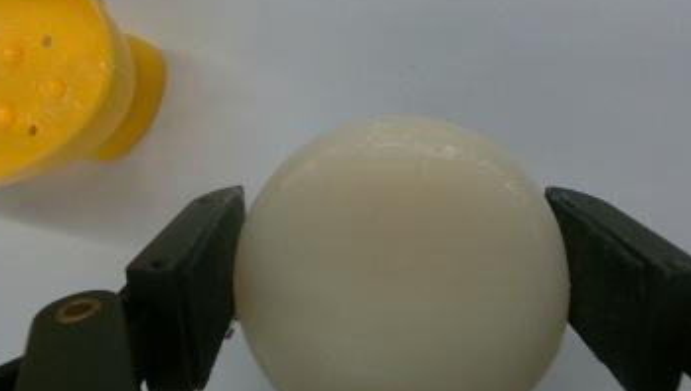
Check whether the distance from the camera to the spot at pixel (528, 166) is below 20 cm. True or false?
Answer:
true
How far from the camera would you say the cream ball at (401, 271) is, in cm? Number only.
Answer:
8.1
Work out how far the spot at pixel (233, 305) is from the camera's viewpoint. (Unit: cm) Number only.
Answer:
9.0
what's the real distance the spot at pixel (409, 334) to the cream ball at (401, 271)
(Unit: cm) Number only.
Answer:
1.2
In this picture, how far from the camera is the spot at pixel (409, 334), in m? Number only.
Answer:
0.081
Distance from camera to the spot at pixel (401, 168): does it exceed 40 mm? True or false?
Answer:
true
